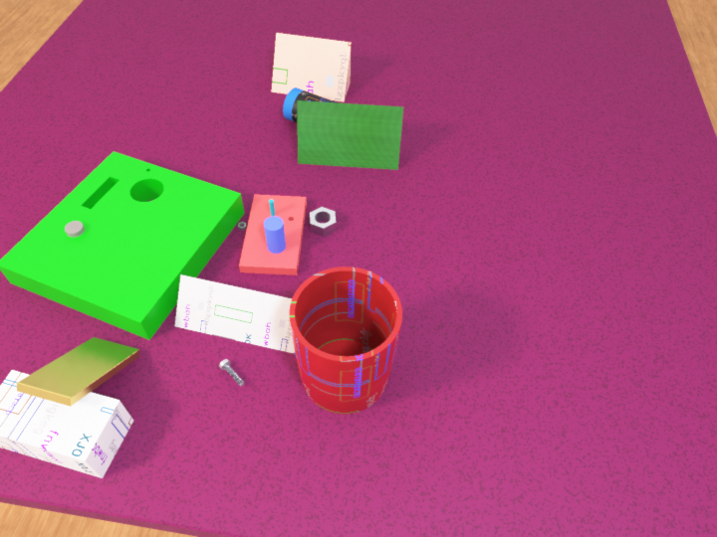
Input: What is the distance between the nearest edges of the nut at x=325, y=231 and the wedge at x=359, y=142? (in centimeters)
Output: 9.7 centimetres
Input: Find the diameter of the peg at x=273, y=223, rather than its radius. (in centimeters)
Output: 2.3 centimetres
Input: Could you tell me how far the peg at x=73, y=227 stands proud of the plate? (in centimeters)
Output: 0.7 centimetres
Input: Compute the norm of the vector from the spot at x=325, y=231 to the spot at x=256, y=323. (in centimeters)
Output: 15.9 centimetres
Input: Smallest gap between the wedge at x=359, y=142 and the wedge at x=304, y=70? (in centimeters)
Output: 11.7 centimetres
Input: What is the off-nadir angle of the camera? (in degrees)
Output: 38 deg
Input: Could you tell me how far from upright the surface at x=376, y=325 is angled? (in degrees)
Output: 3 deg
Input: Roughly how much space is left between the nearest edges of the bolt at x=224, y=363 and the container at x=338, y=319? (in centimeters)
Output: 5.9 centimetres
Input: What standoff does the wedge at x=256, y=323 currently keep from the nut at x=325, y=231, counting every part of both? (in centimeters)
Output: 13.0 centimetres
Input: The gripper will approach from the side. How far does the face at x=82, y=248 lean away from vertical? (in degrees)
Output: 90 deg
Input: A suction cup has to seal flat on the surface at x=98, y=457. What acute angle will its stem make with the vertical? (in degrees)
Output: 90 deg
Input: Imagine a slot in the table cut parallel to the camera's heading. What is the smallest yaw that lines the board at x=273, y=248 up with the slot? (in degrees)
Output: 0 deg
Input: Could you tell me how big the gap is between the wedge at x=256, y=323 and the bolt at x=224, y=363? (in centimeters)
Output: 2.8 centimetres
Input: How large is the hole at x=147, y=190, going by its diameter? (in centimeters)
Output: 4.2 centimetres
